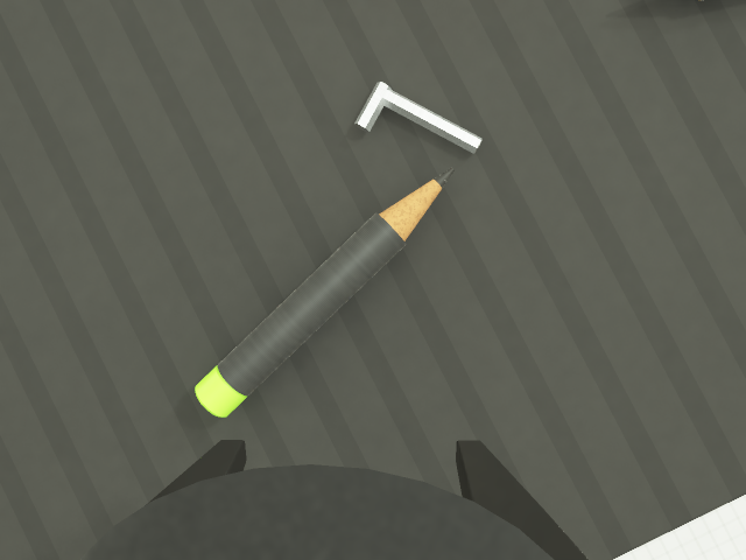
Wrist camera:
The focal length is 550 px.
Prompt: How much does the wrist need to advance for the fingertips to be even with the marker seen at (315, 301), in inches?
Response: ~2.1 inches.

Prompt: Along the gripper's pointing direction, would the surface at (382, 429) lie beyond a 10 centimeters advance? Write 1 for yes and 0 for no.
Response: 0

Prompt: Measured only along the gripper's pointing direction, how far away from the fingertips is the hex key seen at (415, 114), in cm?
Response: ~8.4 centimeters.

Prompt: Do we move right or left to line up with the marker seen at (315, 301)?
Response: Left.

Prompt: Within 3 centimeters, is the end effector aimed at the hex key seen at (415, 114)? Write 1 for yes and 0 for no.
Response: 0

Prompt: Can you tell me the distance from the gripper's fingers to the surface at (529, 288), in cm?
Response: ~9.4 centimeters.

